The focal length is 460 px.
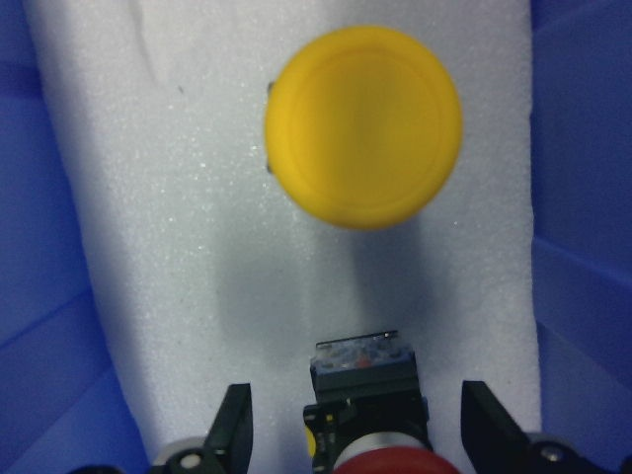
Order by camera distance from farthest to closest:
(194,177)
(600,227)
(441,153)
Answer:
(194,177)
(600,227)
(441,153)

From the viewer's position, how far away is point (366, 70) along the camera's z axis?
0.08 m

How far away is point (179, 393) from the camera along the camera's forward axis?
182 millimetres

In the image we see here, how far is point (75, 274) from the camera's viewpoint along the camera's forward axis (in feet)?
0.56

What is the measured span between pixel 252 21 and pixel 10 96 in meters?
0.08

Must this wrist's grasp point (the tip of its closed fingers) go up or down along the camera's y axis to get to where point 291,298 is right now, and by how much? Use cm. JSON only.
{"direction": "up", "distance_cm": 3.5}

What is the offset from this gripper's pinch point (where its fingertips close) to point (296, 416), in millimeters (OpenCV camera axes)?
(-21, 14, 24)

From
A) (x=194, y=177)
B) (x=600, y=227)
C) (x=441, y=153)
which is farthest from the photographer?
(x=194, y=177)

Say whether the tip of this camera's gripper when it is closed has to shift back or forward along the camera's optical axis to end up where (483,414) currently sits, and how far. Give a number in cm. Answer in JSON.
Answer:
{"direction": "back", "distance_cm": 3.2}

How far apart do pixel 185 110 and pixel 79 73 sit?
3.9cm

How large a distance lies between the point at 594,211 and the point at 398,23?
8.7cm

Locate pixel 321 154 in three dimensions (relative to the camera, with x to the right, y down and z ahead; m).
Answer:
(0.001, -0.016, 0.086)

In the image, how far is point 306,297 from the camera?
174 mm

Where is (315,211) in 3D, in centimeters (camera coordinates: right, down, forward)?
(-0.1, -0.5, 9.0)

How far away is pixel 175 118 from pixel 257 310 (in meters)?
0.08

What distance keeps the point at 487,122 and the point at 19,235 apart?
0.527 feet

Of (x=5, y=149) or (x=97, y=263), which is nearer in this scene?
(x=5, y=149)

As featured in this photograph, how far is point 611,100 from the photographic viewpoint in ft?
0.39

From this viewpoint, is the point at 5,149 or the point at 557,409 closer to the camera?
the point at 5,149

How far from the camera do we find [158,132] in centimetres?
16.3

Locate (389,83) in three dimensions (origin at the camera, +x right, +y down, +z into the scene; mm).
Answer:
(13, -28, 84)

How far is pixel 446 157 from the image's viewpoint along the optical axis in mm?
87

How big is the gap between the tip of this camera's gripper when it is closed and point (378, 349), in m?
0.02

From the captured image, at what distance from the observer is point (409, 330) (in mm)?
177

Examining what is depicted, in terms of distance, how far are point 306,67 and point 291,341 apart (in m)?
0.12

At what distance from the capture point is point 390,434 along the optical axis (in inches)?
4.89
